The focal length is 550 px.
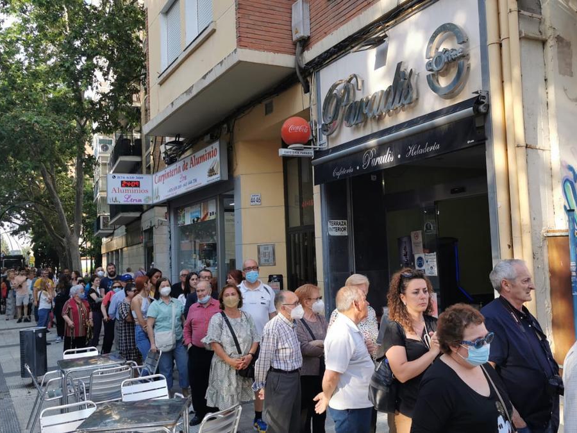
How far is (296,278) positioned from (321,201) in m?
2.81

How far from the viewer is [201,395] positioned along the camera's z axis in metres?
6.56

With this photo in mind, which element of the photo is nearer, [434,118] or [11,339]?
[434,118]

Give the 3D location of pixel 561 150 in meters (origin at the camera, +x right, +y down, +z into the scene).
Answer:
(2.83, -0.68, 5.72)

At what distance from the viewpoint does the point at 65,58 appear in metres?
18.5

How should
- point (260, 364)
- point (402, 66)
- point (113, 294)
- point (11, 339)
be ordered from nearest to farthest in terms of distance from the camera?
point (260, 364) → point (402, 66) → point (113, 294) → point (11, 339)

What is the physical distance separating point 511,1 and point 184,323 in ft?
16.9

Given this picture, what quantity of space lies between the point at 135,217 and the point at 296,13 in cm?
1692

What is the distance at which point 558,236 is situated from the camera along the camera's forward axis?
5541 mm

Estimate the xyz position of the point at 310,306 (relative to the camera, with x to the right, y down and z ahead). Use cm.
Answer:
(21, 84, 514)

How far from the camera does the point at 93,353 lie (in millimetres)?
7518

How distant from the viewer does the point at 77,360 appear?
6.74 metres

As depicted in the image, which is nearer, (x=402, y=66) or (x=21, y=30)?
(x=402, y=66)

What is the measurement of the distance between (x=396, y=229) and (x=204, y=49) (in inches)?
198

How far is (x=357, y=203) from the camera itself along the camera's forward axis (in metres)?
9.29

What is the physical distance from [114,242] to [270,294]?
92.7 feet

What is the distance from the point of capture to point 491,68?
5.88m

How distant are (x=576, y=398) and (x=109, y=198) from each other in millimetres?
13513

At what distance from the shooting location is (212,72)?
9.81 m

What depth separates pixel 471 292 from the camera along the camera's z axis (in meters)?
9.22

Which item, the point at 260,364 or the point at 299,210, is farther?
the point at 299,210

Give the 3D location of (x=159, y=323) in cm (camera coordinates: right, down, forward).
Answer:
(-171, 142, 730)

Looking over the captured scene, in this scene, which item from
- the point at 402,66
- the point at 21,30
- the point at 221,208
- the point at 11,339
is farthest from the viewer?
the point at 21,30
